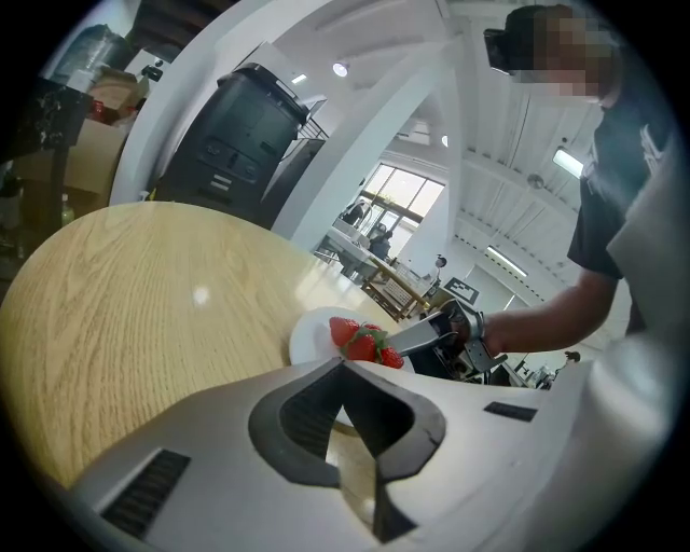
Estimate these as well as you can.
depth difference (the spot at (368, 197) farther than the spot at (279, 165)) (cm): 441
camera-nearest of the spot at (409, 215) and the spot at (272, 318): spot at (272, 318)
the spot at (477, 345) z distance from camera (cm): 17
